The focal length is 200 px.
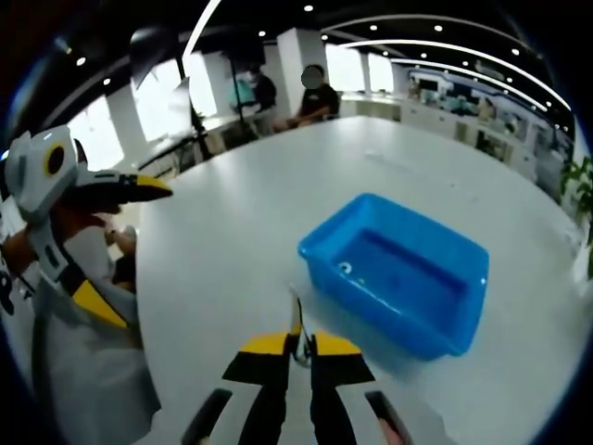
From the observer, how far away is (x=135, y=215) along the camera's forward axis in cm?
203.0

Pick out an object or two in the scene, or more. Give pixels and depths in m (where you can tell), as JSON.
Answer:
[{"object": "tweezers", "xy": [296, 324]}, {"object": "container", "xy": [445, 306], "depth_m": 0.156}]

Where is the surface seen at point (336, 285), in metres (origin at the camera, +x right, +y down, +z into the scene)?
(0.034, 0.043, 0.170)

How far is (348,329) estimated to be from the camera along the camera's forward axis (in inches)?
6.51

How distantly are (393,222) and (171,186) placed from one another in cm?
61.4

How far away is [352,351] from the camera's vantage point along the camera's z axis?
77 millimetres

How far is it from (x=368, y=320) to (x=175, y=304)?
226mm

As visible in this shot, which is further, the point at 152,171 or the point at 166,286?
the point at 152,171

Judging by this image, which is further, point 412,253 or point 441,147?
point 441,147

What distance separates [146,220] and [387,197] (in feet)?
1.788

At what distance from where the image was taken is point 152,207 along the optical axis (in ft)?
1.432

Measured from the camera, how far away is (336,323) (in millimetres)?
172

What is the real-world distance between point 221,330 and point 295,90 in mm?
3712

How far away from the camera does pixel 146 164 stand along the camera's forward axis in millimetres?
486

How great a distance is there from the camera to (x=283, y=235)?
274mm

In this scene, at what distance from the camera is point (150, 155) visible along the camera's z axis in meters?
0.568

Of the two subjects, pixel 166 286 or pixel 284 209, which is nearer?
pixel 166 286

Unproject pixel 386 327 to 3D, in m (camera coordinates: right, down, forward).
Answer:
(0.076, 0.079, 0.146)
